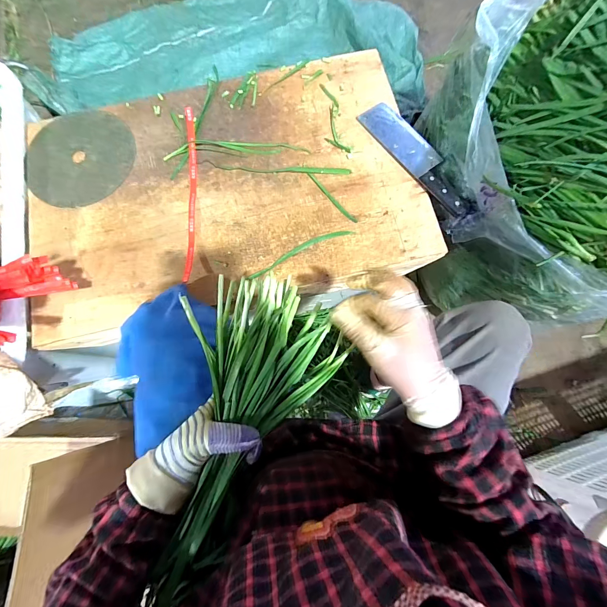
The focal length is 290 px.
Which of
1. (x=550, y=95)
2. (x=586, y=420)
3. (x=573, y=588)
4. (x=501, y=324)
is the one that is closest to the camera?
(x=573, y=588)

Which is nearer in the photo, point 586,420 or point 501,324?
point 501,324

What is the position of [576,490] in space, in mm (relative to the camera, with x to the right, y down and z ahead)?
(460, 316, 495)

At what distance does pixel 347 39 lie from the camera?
0.95 meters

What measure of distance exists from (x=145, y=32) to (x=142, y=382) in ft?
4.09

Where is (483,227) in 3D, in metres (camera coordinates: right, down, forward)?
(0.302, -0.128, 0.492)

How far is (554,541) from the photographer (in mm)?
228

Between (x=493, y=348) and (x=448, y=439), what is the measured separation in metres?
0.17

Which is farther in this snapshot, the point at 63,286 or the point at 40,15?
the point at 40,15

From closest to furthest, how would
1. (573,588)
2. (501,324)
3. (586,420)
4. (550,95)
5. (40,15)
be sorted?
1. (573,588)
2. (501,324)
3. (550,95)
4. (586,420)
5. (40,15)

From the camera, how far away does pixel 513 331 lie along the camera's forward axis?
37.8 centimetres

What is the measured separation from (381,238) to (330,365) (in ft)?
0.87

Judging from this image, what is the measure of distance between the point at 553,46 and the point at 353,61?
33.5 centimetres

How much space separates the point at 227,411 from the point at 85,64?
1.34 meters

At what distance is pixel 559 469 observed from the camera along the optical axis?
0.58 metres

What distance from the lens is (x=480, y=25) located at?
1.485 ft

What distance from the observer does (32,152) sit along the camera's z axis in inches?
22.35

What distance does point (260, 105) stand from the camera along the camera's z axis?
0.58 metres

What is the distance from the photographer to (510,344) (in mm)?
376

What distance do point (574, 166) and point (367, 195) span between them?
283mm

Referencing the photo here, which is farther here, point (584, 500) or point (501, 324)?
point (584, 500)

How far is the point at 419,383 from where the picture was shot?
26.8 cm

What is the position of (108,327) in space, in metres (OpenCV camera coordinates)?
(-0.342, 0.042, 0.516)
